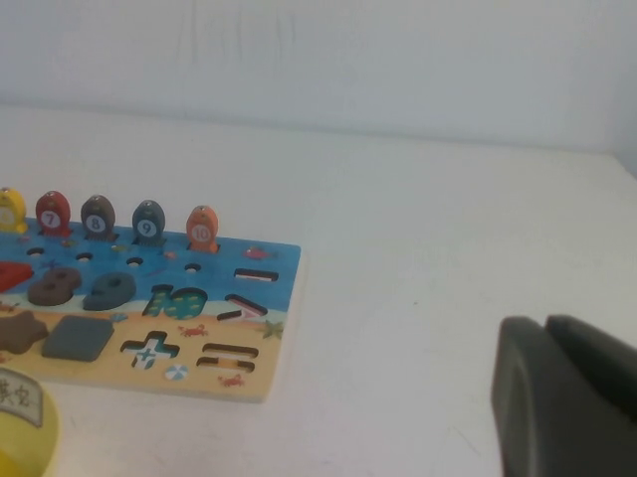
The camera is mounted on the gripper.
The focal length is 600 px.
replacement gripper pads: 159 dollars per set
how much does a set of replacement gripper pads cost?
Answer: 159 dollars
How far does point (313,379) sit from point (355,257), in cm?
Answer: 14.9 centimetres
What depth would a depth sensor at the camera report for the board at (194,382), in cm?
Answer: 35.4 centimetres
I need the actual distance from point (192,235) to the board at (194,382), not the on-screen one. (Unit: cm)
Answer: 15.0 centimetres
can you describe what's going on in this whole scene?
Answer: a colourful puzzle board with number shapes and little pegs sits on the left of a white surface. part of a round yellow object shows at the lower left edge, and a dark blurry shape comes in from the lower right. the rest of the surface is empty.
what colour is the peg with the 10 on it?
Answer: it's a reddish orange.
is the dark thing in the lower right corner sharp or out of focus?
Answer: out of focus
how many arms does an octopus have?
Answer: eight arms
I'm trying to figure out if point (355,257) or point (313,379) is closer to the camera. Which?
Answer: Point (313,379)
